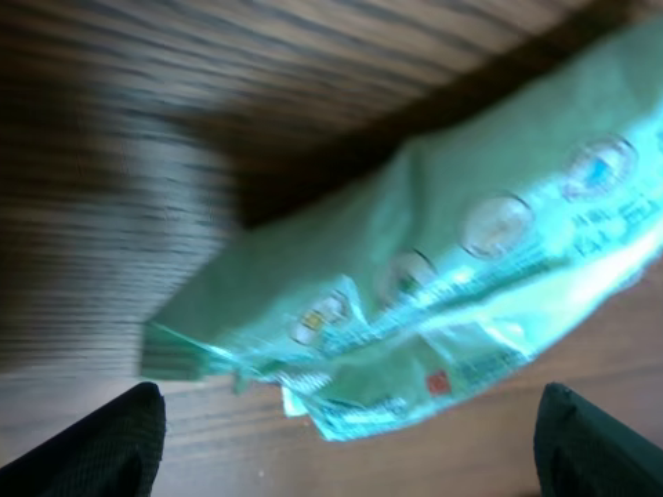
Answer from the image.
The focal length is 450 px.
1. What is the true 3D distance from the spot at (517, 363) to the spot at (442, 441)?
Best guess: 150 mm.
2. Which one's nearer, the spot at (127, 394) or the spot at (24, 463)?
The spot at (24, 463) is nearer.
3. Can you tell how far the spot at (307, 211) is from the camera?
It's about 99 mm away.
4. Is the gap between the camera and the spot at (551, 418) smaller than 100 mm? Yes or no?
Yes
